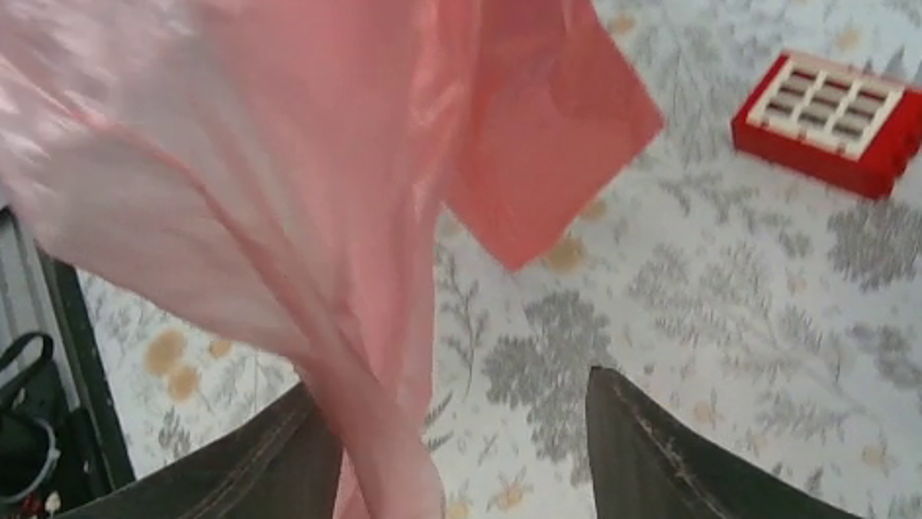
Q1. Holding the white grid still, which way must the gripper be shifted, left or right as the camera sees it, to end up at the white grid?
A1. Right.

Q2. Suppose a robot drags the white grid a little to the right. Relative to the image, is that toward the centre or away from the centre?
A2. Away from the centre.

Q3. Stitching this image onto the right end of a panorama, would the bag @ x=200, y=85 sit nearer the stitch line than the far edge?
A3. Yes.

